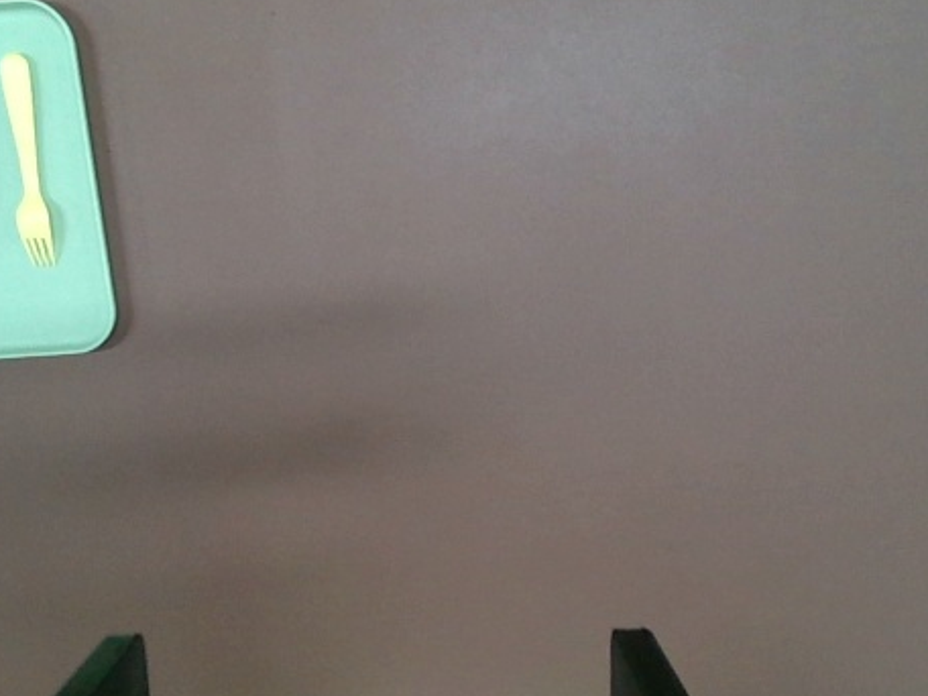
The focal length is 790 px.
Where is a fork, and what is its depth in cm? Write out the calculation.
Pixel: (17, 88)
Edge pixels: (10, 53), (39, 265)
Size in the image = √((39 - 10)² + (265 - 53)²) = 214 px
Real size ≈ 15.7 cm
Distance = focal length · real size / size in the image = 790 · 15.7 / 214 = 58.0 cm
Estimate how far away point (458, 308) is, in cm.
62.1
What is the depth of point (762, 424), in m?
0.638
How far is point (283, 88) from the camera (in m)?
0.586
